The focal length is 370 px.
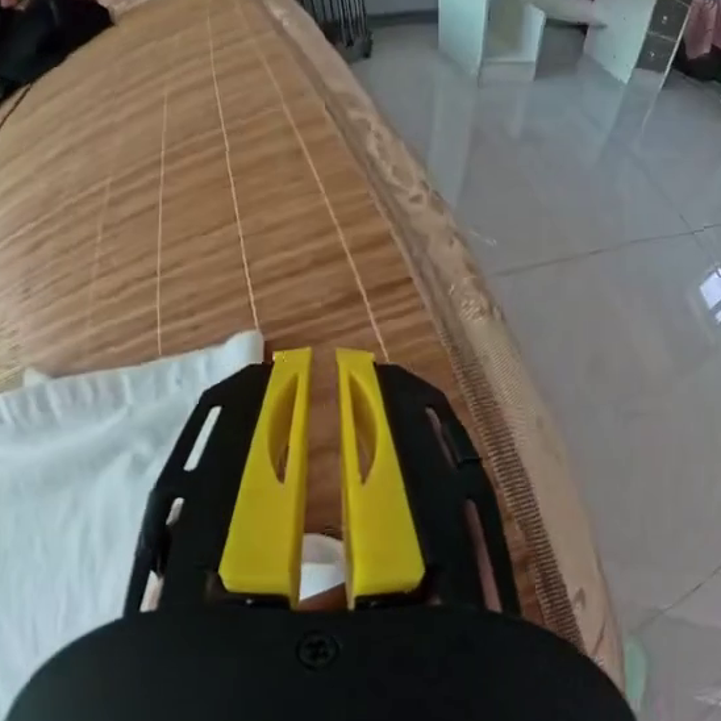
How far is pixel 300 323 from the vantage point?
0.215 m

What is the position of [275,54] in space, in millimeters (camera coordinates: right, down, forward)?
(-102, -403, 375)

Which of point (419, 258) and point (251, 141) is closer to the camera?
point (419, 258)

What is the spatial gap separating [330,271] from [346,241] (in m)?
0.026

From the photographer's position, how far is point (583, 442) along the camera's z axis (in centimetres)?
73.1

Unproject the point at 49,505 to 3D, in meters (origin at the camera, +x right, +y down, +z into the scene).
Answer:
(-0.207, 0.098, 0.177)

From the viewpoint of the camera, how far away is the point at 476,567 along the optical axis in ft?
0.201

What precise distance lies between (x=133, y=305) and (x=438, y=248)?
221 mm

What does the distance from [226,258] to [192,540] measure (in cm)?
21.9

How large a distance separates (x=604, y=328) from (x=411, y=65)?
1.403 metres

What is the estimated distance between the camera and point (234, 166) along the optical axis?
0.928 ft

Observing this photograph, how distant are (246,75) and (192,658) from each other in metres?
0.518

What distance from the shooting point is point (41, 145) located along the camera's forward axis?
0.397m

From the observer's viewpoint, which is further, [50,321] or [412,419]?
[50,321]

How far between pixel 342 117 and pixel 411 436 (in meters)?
0.323

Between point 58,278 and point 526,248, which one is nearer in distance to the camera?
point 58,278

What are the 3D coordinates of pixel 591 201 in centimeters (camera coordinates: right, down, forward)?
(74.7, -50.3, 98.8)

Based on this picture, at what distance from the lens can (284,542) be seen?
0.205ft

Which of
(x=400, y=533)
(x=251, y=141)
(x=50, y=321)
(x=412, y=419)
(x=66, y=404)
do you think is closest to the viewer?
(x=400, y=533)

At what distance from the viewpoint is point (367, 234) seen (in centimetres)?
23.6

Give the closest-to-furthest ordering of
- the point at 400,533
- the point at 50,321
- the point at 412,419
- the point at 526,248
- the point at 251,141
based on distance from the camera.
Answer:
the point at 400,533 < the point at 412,419 < the point at 50,321 < the point at 251,141 < the point at 526,248

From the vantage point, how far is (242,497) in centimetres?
6.9

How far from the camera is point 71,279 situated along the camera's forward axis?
256mm
